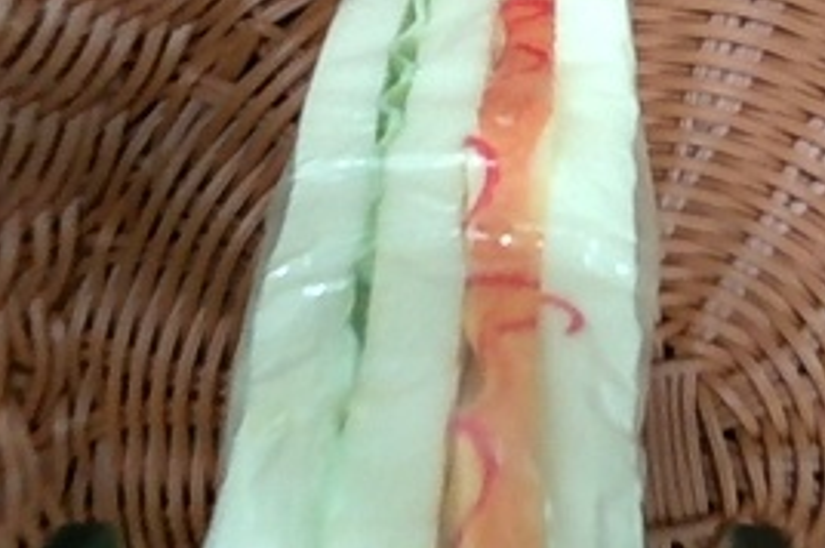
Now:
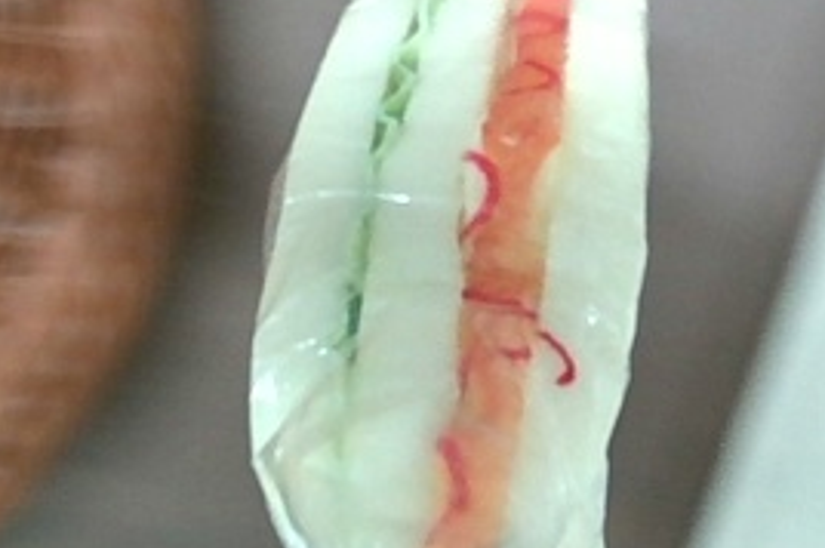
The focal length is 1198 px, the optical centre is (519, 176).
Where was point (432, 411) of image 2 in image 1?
moved
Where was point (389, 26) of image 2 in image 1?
moved
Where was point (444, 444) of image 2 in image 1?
moved
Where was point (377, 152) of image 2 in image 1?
moved
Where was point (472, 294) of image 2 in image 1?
moved
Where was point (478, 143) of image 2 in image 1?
moved
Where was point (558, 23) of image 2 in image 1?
moved
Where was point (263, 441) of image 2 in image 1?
moved
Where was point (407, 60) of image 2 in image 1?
moved
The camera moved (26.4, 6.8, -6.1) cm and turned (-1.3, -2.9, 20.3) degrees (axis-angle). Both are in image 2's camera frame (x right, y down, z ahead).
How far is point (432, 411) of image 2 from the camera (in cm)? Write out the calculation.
Match in image 1: it moved, so can't triangulate
Depth by eye ≈ 13.2 cm
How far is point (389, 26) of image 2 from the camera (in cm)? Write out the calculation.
Match in image 1: it moved, so can't triangulate
Depth by eye ≈ 16.9 cm
